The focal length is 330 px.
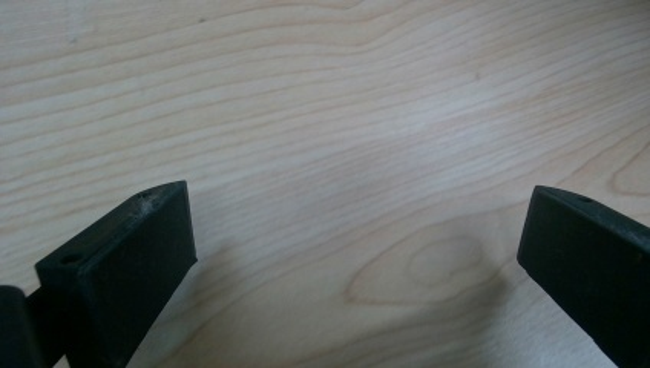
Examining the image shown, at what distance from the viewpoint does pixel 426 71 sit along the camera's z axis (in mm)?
136

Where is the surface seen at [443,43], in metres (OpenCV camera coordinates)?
(0.052, -0.061, 0.143)

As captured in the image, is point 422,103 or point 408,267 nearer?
point 408,267

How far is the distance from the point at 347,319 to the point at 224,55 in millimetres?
113

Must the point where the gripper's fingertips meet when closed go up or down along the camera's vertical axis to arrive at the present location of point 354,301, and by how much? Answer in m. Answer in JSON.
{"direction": "down", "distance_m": 0.028}

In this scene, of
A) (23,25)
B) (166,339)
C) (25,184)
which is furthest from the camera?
(23,25)

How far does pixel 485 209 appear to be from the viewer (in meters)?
0.11

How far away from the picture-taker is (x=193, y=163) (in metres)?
0.12

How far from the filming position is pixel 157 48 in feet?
0.46

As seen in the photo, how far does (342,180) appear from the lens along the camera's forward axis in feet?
0.37

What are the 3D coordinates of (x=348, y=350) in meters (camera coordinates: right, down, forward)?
(0.007, 0.046, 0.091)

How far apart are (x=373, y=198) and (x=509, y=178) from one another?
1.92 inches

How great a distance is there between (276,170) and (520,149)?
3.48 inches

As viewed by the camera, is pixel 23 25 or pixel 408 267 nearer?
pixel 408 267

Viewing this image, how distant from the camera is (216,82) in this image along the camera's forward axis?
0.434ft

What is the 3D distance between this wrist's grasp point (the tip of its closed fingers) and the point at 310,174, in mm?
18

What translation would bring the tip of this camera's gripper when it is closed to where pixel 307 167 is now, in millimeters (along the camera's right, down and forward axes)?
(-16, -12, 3)

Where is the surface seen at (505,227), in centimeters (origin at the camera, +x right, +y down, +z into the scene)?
(5.9, 1.4, 10.7)

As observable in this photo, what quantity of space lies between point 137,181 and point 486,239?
11.7 cm

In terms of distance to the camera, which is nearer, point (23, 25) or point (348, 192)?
point (348, 192)

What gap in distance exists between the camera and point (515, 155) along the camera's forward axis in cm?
11.9

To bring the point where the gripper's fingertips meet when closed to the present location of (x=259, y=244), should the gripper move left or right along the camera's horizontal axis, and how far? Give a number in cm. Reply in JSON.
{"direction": "left", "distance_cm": 3.1}

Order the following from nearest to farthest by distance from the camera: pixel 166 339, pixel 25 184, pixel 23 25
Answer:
pixel 166 339, pixel 25 184, pixel 23 25

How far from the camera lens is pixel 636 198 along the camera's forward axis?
0.11 meters

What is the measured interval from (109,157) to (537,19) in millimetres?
189

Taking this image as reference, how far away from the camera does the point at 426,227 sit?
0.350 feet

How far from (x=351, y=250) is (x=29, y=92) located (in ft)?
0.46
